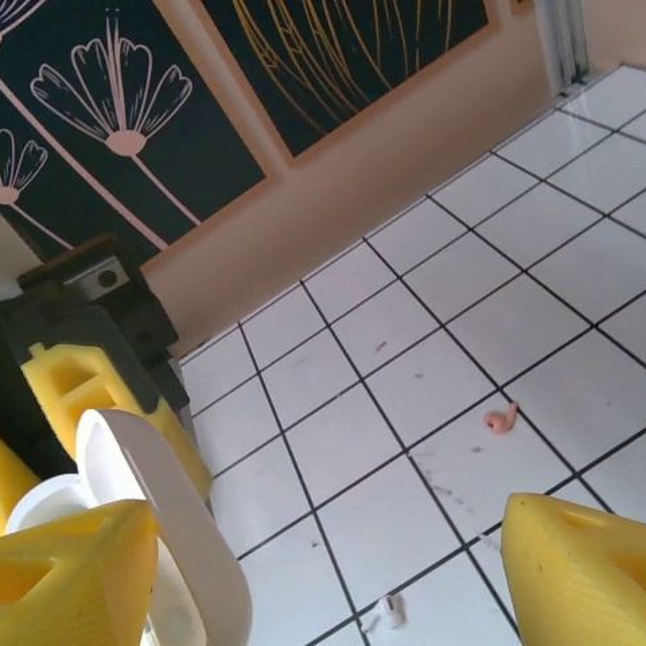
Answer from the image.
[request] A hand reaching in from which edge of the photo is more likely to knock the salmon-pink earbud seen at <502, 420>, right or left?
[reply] right
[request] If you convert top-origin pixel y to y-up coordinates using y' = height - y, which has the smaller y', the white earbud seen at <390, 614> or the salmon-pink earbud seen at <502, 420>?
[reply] the white earbud
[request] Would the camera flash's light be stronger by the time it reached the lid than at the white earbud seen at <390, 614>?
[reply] yes
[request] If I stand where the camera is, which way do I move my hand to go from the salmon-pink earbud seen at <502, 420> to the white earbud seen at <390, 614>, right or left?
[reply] left
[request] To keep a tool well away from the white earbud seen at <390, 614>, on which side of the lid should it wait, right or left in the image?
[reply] left
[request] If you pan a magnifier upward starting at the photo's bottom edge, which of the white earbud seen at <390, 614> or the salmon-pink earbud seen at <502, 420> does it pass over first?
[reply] the white earbud
